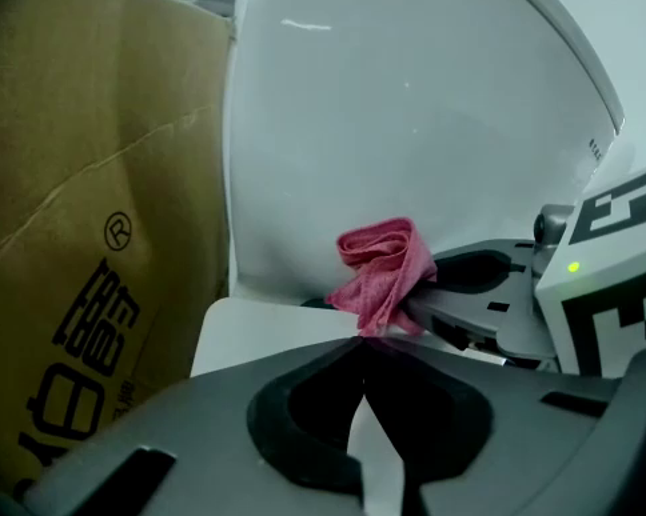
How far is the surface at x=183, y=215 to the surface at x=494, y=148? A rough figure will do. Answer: approx. 34 cm
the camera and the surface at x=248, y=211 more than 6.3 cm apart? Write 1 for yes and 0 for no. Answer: 1
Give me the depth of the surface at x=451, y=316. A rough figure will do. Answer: approx. 10 cm
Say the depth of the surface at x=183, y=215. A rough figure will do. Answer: approx. 25 cm
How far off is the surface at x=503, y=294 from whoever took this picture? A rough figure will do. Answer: approx. 8 cm
